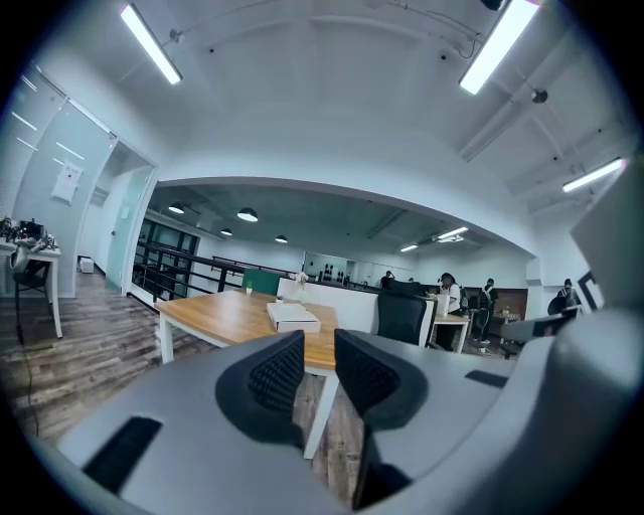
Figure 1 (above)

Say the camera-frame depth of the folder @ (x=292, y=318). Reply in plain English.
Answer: The distance from the camera to the folder @ (x=292, y=318) is 0.75m.
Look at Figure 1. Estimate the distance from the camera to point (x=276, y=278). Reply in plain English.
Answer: Seen from the camera, point (x=276, y=278) lies at a depth of 1.53m.
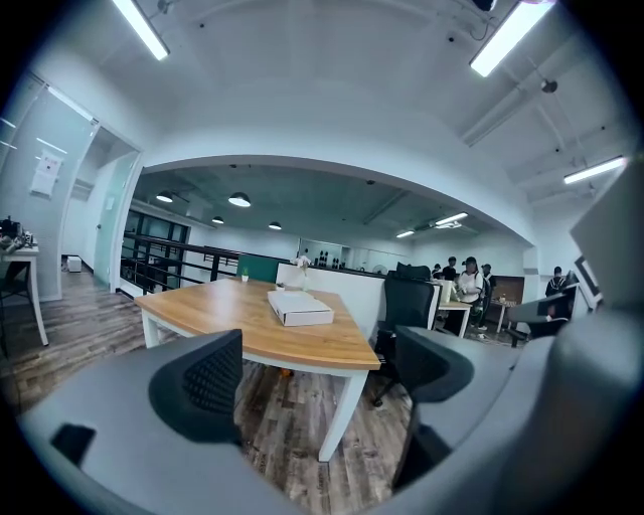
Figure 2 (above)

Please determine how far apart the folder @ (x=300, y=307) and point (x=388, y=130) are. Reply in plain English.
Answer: The folder @ (x=300, y=307) and point (x=388, y=130) sit about 2.27m from each other.
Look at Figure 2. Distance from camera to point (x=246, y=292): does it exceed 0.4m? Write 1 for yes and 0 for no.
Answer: 1
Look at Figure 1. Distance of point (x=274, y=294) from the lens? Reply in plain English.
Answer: Along the camera's viewing axis, point (x=274, y=294) is 1.50m out.
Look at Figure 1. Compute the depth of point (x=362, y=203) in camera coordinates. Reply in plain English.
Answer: The z-distance from the camera to point (x=362, y=203) is 4.40m.
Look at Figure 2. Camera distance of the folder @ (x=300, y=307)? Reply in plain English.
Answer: The folder @ (x=300, y=307) sits 0.64m from the camera.
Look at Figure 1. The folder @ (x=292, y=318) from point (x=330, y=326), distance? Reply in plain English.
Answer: The 3D distance between the folder @ (x=292, y=318) and point (x=330, y=326) comes to 0.30m.
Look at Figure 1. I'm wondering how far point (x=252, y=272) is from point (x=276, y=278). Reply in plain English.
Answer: Point (x=276, y=278) and point (x=252, y=272) are 0.29m apart.
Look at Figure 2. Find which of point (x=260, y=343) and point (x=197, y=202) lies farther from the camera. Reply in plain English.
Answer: Comparing point (x=260, y=343) with point (x=197, y=202), the object at greater depth is point (x=197, y=202).
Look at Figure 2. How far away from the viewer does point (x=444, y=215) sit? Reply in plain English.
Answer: Point (x=444, y=215) lies at roughly 4.24m from the camera.
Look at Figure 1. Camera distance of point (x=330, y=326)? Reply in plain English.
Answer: The depth of point (x=330, y=326) is 0.92m.
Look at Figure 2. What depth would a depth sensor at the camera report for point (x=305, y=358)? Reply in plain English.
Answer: The distance from the camera to point (x=305, y=358) is 0.39m.
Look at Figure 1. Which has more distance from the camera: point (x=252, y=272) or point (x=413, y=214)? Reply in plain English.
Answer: Of the two, point (x=413, y=214) and point (x=252, y=272), the farther is point (x=413, y=214).
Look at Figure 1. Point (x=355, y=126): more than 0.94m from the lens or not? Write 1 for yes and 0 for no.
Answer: 1
